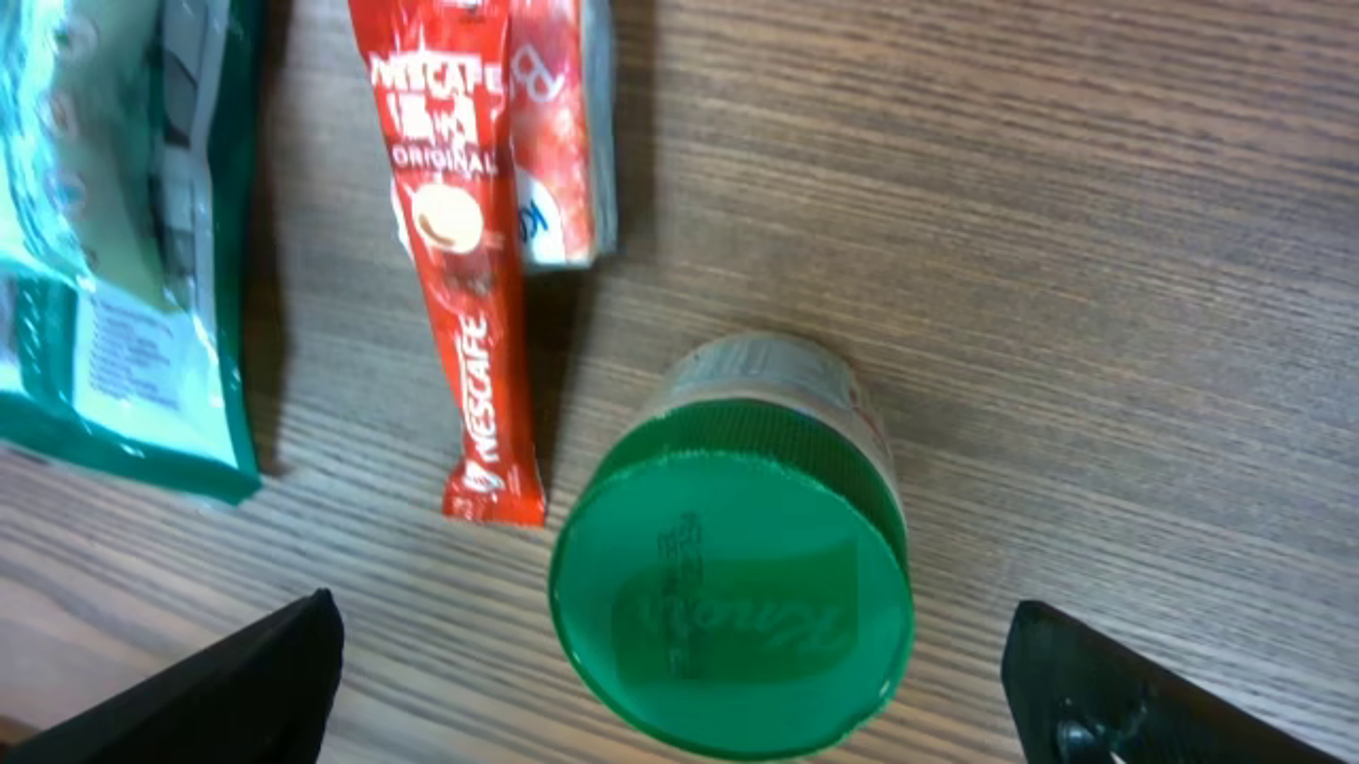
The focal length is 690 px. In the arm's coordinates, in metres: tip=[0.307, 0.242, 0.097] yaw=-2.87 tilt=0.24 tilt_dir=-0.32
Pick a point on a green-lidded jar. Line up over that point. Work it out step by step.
Green-lidded jar: pixel (733, 614)
Spot straight below the gripper: (700, 543)
Offset right in the picture ≈ 0.006 m
Offset up in the picture ≈ -0.014 m
Picture right, in the arm's axes = (cos(yaw), sin(yaw)) = (cos(-2.87), sin(-2.87)) = (-0.963, -0.268)
Picture up, in the arm's axes = (-sin(yaw), cos(yaw)) = (0.268, -0.963)
Move = offset right · picture right + offset up · picture up = 0.006 · (-0.963, -0.268) + (-0.014) · (0.268, -0.963) = (-0.010, 0.012) m
New position = tip + move = (0.307, 0.242) + (-0.010, 0.012) = (0.297, 0.254) m
Length of the move = √((-0.010)² + 0.012²) = 0.016 m
Lined up already (within 0.02 m)? 0.016 < 0.02, so yes
